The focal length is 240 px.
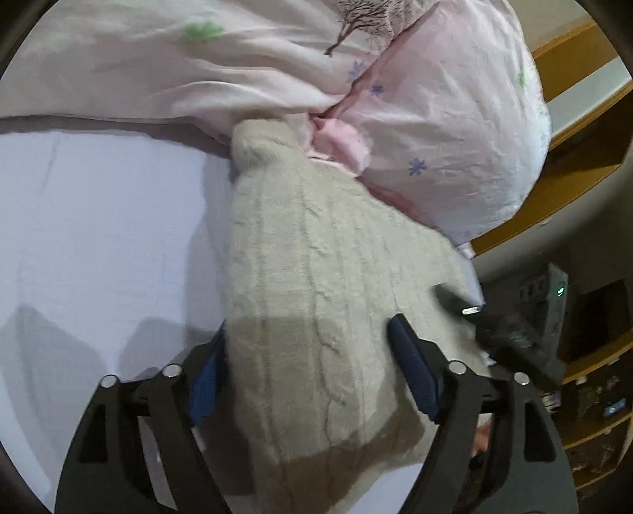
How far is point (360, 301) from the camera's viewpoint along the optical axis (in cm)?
10.9

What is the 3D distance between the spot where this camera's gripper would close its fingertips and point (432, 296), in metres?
0.092

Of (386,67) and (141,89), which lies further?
(386,67)

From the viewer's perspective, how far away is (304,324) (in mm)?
88

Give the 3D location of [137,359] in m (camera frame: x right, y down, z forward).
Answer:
(-0.069, 0.040, 0.073)

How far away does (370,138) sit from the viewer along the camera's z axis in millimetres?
192

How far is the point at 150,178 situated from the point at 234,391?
115mm

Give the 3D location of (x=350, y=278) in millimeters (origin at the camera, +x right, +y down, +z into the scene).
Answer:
(18, 9, 112)

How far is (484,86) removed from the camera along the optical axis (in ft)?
0.508

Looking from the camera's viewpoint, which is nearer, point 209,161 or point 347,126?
point 209,161

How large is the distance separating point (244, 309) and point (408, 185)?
0.756 ft

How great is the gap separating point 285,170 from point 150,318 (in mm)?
95

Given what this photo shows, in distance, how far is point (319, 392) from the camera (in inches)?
3.05

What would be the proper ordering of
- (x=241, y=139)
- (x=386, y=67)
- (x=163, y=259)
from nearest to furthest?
1. (x=163, y=259)
2. (x=241, y=139)
3. (x=386, y=67)

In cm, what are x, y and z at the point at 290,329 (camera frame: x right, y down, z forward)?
(-0.7, 2.5, 8.6)

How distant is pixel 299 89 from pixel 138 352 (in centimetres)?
17.4

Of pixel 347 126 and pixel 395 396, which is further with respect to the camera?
pixel 347 126

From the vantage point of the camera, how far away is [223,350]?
89mm

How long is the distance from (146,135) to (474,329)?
0.268m

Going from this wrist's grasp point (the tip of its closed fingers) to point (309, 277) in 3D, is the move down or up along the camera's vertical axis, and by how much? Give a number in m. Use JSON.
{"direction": "up", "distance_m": 0.028}

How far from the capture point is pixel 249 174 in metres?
0.121

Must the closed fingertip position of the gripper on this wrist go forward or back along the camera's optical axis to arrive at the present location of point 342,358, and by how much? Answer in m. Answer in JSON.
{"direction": "back", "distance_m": 0.044}

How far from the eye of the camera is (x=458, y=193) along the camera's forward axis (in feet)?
0.891

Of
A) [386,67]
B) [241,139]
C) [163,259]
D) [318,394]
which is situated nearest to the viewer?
[318,394]

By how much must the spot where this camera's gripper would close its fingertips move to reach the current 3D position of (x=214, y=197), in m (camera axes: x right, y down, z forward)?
(-0.057, -0.071, 0.003)

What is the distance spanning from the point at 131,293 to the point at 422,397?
12.2 centimetres

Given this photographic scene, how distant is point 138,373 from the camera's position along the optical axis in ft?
0.233
